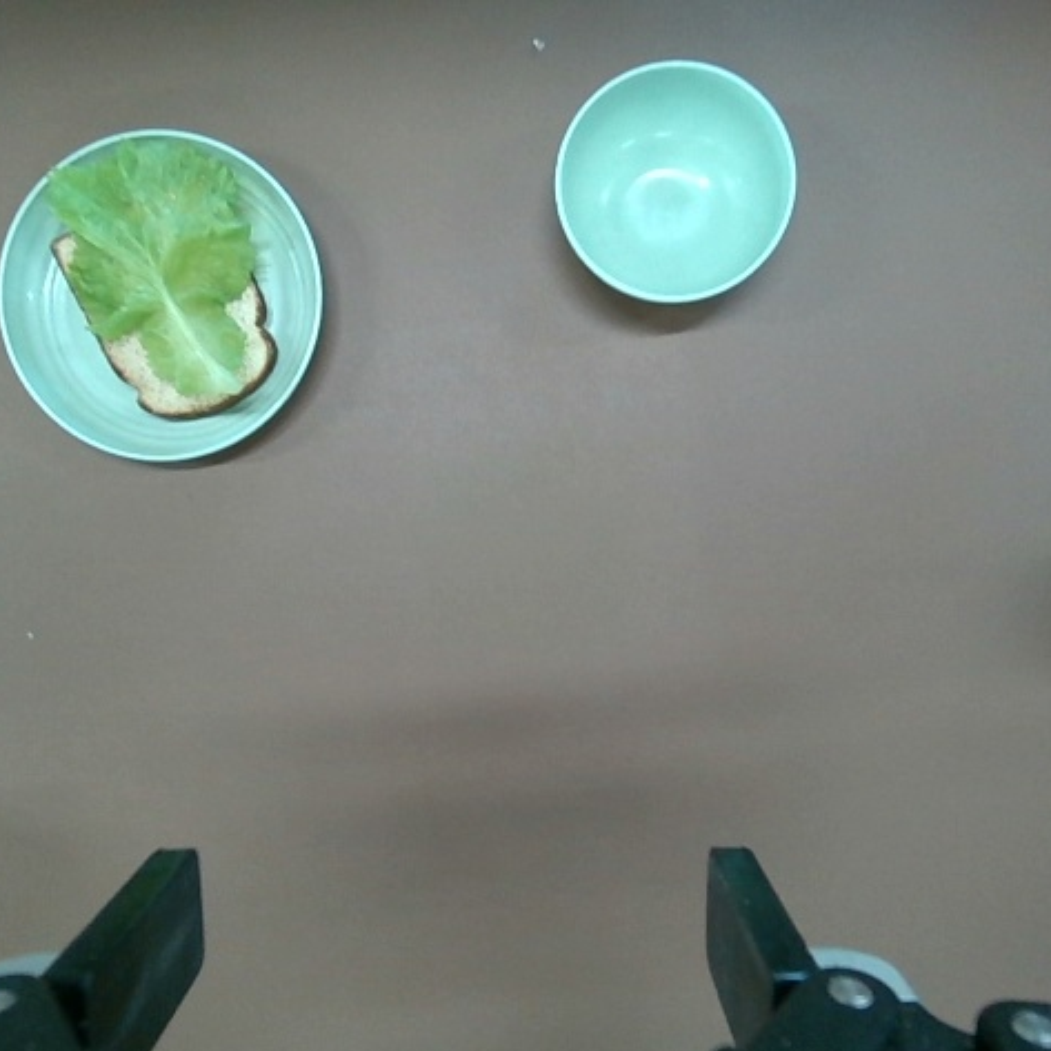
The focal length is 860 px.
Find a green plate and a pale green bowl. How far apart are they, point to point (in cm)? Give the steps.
Green plate: pixel (52, 349), depth ≈ 53.1 cm
Pale green bowl: pixel (674, 176), depth ≈ 51.9 cm
Offset across the image ≈ 39.7 cm
Depth offset = 53.1 - 51.9 = 1.2 cm
Distance = √(offset across the image² + depth offset²) = √(39.7² + 1.2²) = 39.7 cm
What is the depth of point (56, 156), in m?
0.541
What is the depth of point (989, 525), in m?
0.538
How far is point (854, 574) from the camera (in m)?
0.541
